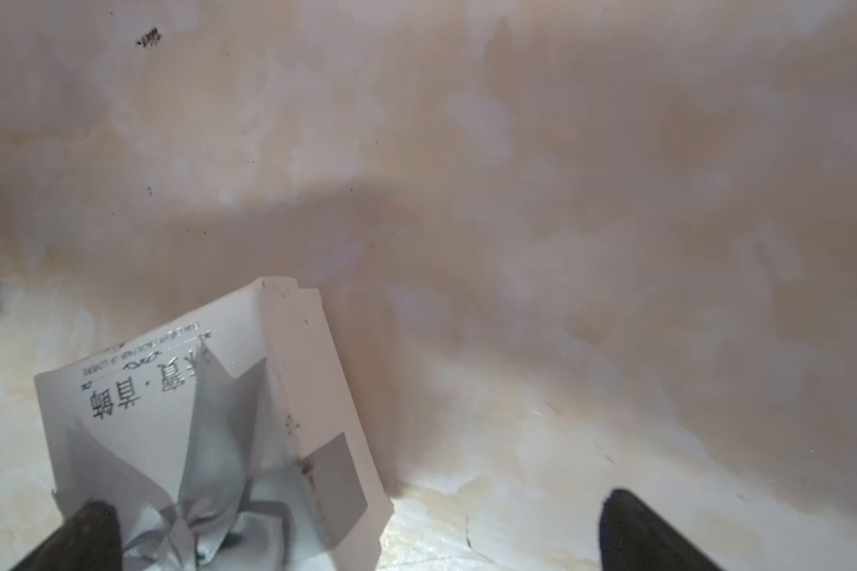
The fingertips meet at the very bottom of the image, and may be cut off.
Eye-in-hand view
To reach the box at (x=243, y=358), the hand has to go left.
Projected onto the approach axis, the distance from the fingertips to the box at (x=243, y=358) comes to 35 mm.
